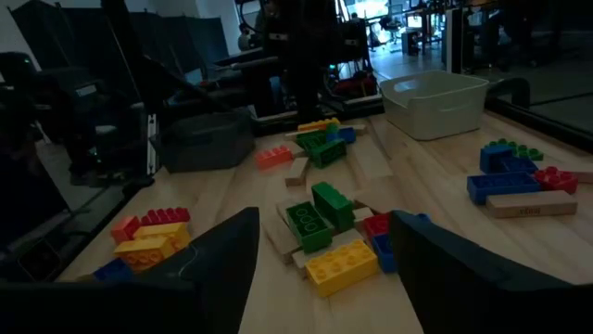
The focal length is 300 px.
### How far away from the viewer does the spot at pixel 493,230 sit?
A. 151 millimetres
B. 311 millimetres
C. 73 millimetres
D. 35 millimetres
B. 311 millimetres

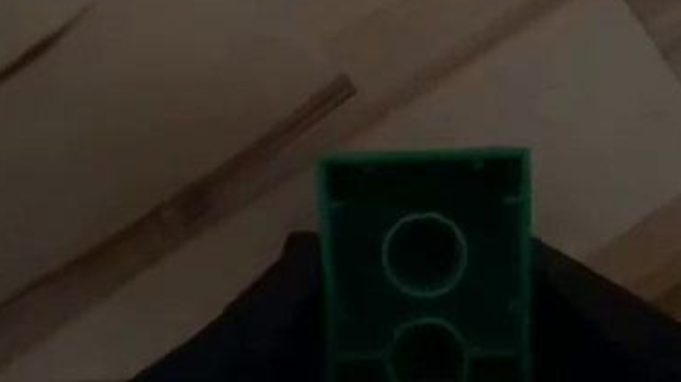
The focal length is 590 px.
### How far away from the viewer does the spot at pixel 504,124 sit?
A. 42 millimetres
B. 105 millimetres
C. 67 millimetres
B. 105 millimetres

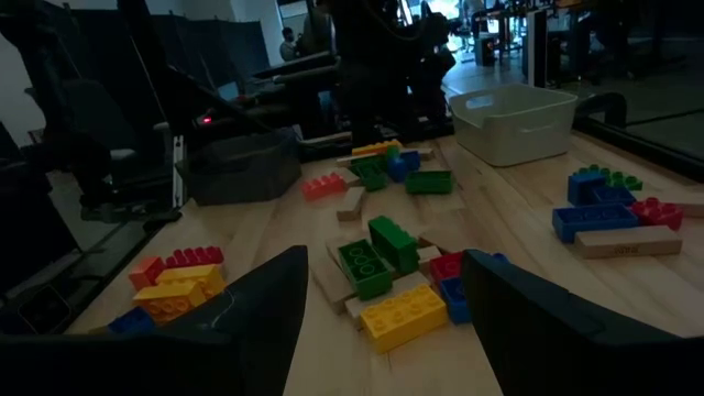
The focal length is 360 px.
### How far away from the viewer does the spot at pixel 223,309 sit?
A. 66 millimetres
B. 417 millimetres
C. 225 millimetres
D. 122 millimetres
A. 66 millimetres

